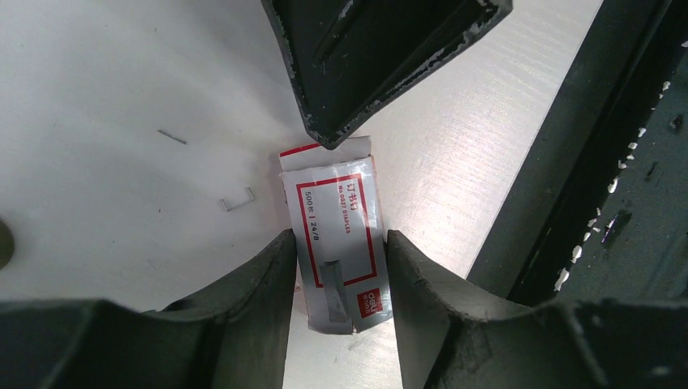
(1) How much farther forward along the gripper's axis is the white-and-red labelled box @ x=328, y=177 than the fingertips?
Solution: 0.007 m
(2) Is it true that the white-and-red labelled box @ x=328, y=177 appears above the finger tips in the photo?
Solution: yes
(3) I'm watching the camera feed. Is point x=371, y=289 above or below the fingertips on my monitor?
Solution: below
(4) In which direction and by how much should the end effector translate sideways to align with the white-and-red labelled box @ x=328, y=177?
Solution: left: 0.005 m
